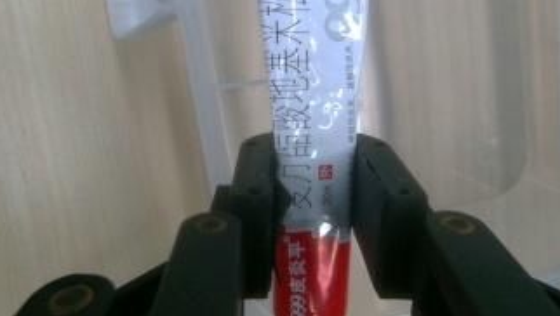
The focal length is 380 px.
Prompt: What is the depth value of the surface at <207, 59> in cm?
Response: 20.8 cm.

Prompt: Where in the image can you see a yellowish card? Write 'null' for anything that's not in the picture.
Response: null

